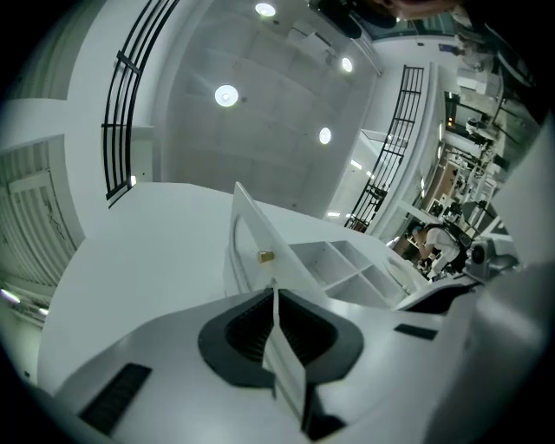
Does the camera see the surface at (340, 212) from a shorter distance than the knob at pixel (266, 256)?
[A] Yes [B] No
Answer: [B] No
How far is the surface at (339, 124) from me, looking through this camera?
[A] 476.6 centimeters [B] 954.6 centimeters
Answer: [A] 476.6 centimeters
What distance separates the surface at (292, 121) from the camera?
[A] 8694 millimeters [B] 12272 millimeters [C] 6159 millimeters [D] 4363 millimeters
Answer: [D] 4363 millimeters
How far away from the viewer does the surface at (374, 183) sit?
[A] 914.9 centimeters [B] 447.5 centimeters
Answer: [B] 447.5 centimeters
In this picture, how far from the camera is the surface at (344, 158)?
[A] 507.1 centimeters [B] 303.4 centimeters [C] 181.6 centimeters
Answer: [A] 507.1 centimeters
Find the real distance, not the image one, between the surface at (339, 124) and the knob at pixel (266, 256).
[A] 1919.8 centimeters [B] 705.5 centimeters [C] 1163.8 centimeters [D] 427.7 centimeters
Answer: [B] 705.5 centimeters
